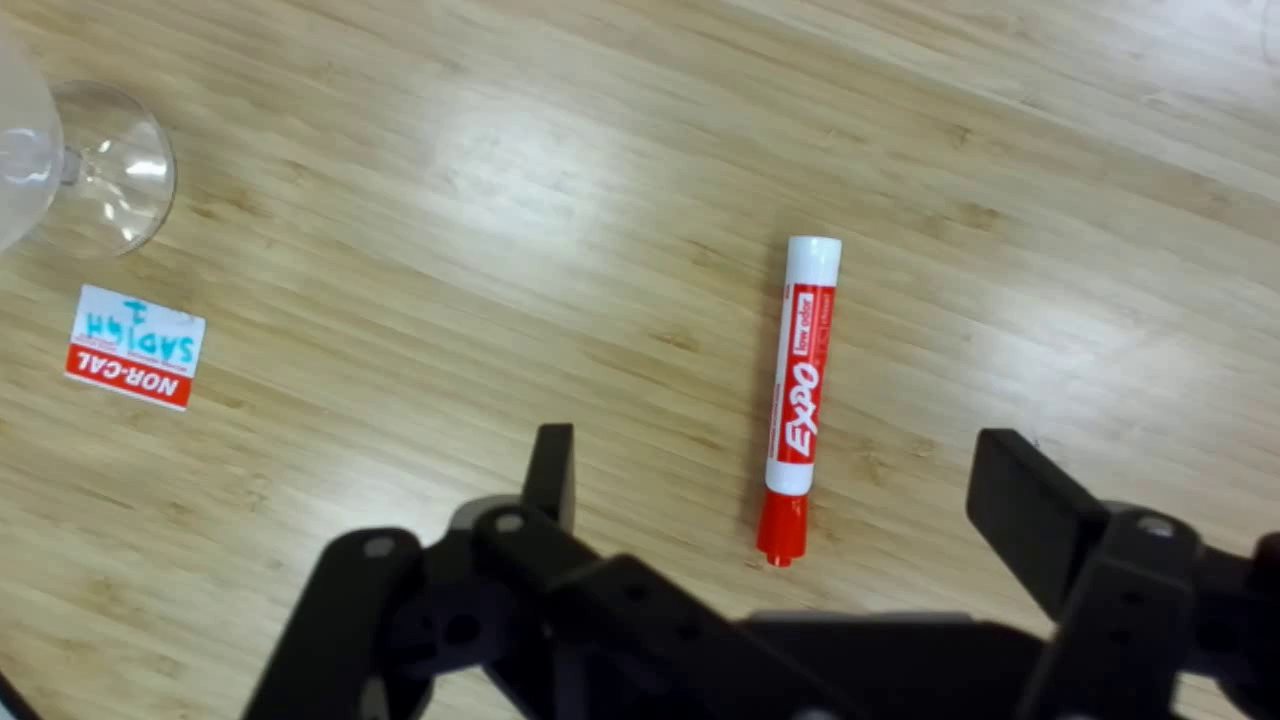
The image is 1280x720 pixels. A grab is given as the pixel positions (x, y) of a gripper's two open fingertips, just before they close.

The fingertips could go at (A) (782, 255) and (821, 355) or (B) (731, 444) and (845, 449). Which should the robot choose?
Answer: B

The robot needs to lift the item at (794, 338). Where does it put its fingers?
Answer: [[741, 398], [843, 405]]

